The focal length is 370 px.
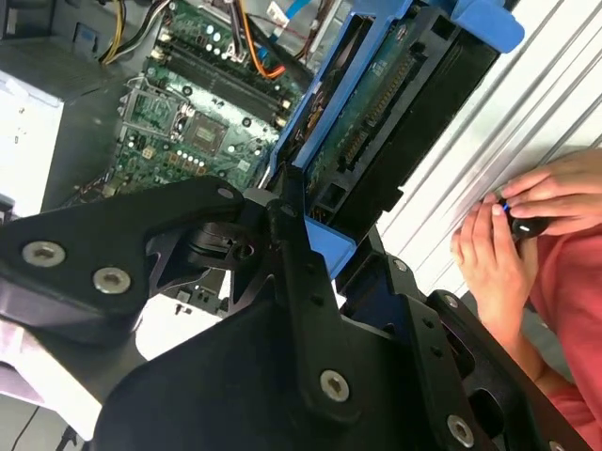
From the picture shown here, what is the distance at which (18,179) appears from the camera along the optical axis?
0.329 m

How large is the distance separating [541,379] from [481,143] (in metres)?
0.444

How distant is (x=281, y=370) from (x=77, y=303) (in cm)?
3.8

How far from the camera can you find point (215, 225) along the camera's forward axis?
0.107m

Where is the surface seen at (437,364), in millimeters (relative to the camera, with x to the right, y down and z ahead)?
(31, 32, 83)

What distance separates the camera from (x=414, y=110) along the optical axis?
11.5cm

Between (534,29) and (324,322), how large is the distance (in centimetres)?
47.4

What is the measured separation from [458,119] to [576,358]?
1.440 ft

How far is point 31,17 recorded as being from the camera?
1.214ft

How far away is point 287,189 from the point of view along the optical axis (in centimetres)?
13.6

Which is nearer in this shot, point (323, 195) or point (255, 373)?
point (255, 373)

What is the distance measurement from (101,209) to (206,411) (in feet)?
0.164

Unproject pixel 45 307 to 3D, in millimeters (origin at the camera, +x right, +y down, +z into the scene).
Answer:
(-43, 14, 63)

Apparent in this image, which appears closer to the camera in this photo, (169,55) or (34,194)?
(34,194)

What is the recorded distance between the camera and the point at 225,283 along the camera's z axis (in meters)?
0.448

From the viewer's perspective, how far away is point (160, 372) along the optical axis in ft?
0.204

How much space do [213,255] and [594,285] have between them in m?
0.689

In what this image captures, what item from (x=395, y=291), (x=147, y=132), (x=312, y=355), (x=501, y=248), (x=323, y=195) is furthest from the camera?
(x=501, y=248)

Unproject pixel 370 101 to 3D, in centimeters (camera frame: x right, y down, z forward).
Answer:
(2.3, -4.0, 12.1)

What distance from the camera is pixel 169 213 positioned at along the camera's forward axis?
93 millimetres

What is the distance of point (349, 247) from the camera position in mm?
130

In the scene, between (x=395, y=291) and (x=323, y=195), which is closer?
(x=395, y=291)

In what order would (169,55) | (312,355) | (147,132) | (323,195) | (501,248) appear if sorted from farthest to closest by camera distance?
(501,248), (147,132), (169,55), (323,195), (312,355)
